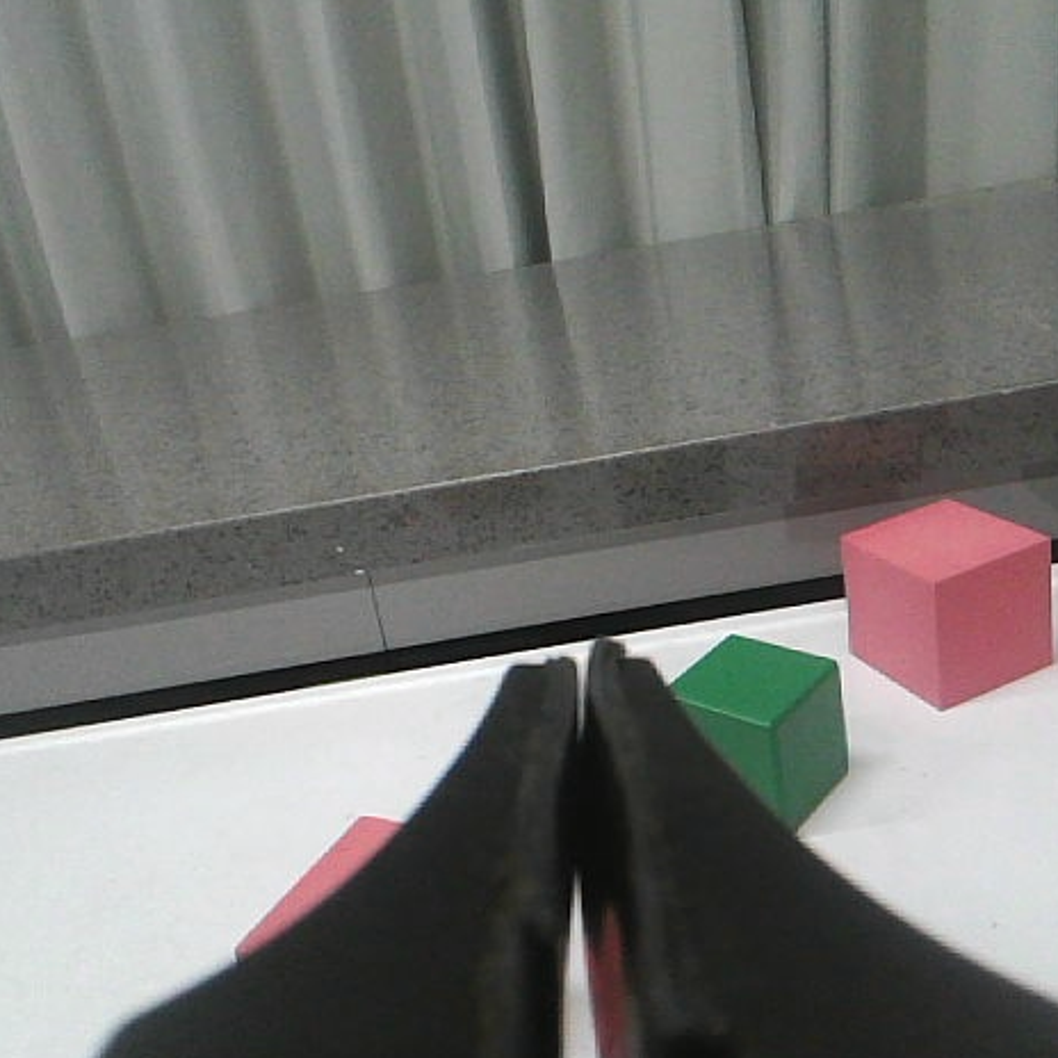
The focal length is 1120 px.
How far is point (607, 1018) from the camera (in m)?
0.09
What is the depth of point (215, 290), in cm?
111.7
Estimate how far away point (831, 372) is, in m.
0.60
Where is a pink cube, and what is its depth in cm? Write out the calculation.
Position in the image: (949, 582)
Opposite edges: (849, 612), (1049, 593)
Size in the image = sqrt((1049 - 849)^2 + (612 - 593)^2) = 201 px
True size: about 8.2 cm
Distance = focal length * true size / size in the image = 1120 * 8.2 / 201 = 45.7 cm
